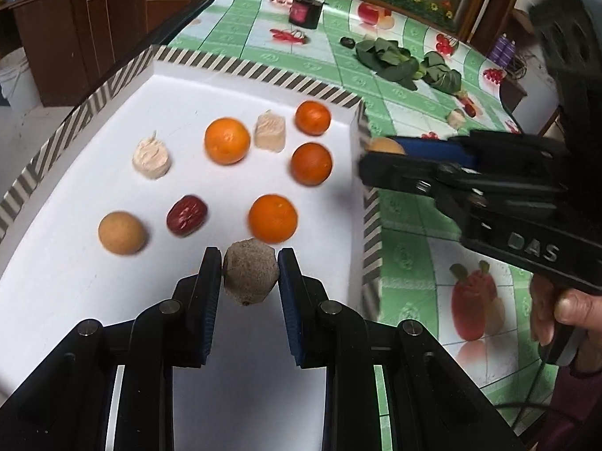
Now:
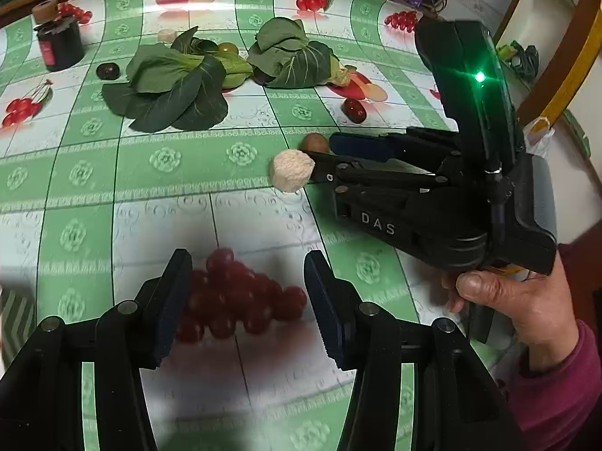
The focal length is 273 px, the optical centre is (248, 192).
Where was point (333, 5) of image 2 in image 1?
[455, 53]
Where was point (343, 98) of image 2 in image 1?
[463, 105]
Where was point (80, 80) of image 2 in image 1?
[325, 39]
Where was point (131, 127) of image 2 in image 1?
[377, 74]
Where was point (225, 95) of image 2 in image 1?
[413, 81]
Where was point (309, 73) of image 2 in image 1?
[450, 85]
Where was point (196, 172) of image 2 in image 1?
[414, 104]
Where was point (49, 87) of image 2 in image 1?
[303, 34]
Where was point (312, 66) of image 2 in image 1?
[452, 82]
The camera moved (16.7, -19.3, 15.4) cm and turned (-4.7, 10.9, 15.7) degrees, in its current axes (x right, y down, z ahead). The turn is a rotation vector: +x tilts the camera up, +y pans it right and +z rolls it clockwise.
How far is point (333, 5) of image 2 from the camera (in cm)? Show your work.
Match in image 1: (455, 53)
Lens distortion: too large to triangulate
Depth by eye ≈ 35.2 cm
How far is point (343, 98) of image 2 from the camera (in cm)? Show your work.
Match in image 1: (463, 105)
Lens distortion: too large to triangulate
Depth by eye ≈ 27.5 cm
